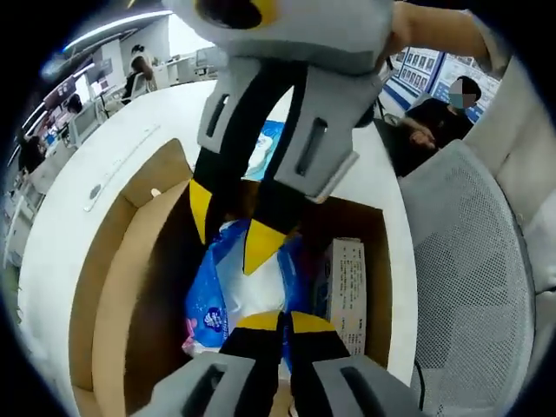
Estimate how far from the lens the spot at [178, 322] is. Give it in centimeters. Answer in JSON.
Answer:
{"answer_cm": 11.7}
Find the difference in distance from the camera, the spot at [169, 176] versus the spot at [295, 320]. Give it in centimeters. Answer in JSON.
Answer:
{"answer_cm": 4.5}
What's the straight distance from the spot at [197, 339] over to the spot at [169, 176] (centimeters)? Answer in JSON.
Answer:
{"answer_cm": 14.0}
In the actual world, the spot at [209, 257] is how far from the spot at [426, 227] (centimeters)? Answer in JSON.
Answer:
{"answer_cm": 30.5}
